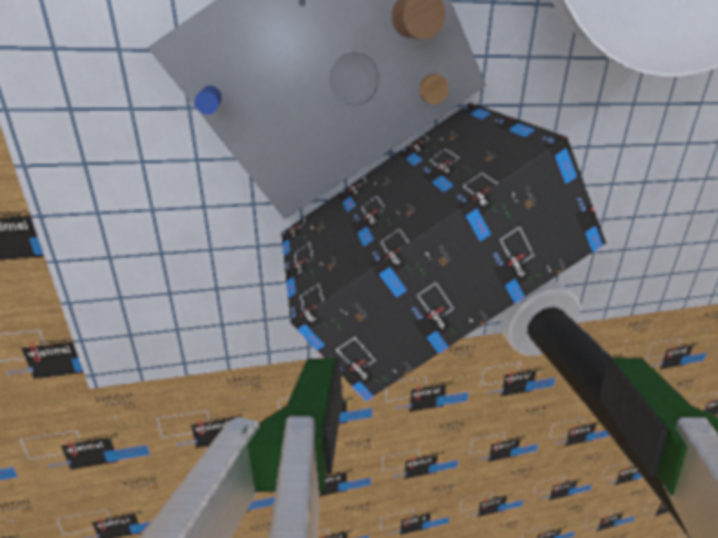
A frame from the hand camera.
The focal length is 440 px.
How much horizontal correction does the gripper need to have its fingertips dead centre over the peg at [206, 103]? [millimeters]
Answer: 107 millimetres
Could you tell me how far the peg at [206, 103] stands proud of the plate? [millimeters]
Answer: 36 millimetres
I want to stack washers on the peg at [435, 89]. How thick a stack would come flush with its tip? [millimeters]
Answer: 6 millimetres
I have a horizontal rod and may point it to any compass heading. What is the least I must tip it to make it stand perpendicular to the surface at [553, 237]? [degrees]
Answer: 90°
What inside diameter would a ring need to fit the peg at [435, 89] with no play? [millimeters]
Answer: 23 millimetres
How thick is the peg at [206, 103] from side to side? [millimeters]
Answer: 15 millimetres
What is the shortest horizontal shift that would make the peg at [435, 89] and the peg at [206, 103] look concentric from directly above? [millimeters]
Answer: 170 millimetres
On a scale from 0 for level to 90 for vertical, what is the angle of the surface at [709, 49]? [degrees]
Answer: 72°
